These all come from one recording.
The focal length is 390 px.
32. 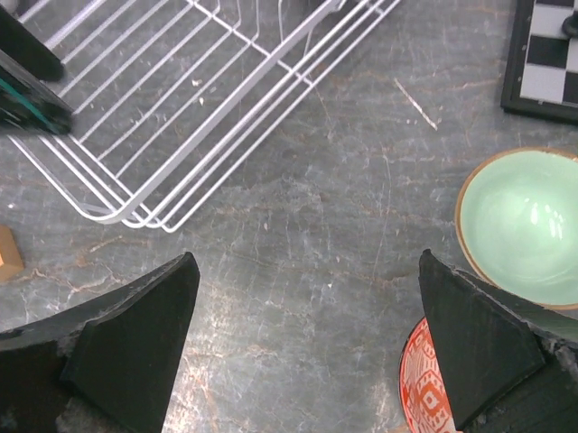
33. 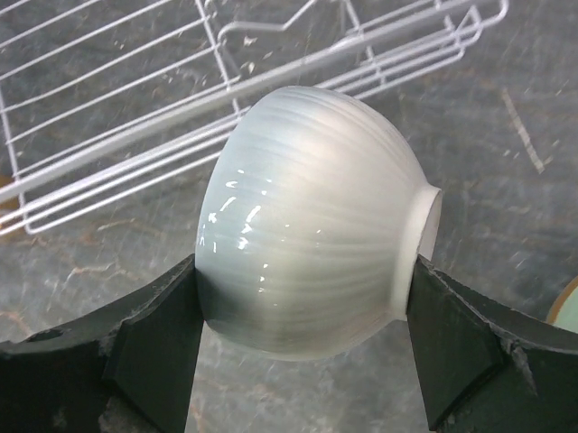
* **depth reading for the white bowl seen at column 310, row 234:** 4.6 inches.
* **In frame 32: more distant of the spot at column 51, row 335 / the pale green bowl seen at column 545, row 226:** The pale green bowl seen at column 545, row 226.
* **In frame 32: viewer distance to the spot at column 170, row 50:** 17.5 inches.
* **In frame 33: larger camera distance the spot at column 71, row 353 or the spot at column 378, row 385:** The spot at column 378, row 385.
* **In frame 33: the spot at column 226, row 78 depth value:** 13.1 inches.
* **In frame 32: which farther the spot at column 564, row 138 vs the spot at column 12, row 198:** The spot at column 12, row 198.
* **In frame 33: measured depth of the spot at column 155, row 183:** 13.0 inches.
